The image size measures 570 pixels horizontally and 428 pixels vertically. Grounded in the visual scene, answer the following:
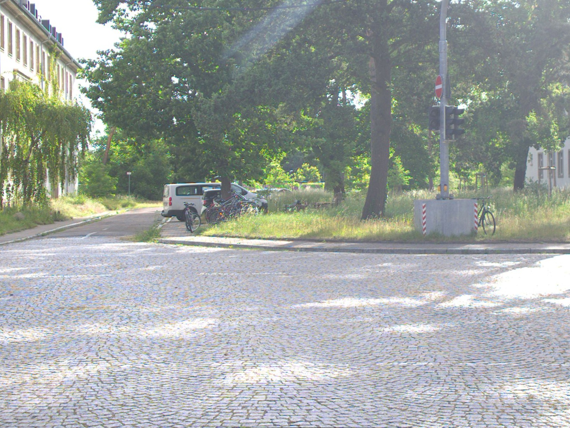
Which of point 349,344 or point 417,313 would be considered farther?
point 417,313

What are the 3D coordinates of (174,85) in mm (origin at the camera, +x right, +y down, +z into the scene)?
(-4714, -5424, 51860)

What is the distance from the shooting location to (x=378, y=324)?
43.5 ft

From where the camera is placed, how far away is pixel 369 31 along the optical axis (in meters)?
35.1

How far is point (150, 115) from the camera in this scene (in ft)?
163

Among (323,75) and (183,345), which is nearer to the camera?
(183,345)

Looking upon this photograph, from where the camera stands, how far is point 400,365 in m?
10.3

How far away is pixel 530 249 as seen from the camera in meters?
28.2

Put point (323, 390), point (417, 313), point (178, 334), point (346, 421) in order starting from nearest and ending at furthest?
point (346, 421) < point (323, 390) < point (178, 334) < point (417, 313)

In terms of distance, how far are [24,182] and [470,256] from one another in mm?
38931

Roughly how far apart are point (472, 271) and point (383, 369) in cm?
1121

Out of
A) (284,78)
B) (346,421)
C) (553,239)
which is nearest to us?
(346,421)

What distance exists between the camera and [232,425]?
25.3 feet

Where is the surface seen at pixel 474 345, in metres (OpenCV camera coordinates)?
(1.80, 1.24, 11.58)

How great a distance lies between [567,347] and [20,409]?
546cm

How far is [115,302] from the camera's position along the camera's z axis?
52.0ft

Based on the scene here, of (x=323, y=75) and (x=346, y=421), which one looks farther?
(x=323, y=75)

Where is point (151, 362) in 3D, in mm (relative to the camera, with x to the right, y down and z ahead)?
(-1140, 1257, 10421)

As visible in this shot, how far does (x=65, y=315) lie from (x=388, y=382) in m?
6.04

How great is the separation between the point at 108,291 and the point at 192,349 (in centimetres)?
686

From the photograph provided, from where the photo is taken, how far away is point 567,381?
31.9 feet

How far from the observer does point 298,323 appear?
1343 centimetres

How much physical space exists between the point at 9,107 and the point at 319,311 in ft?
157
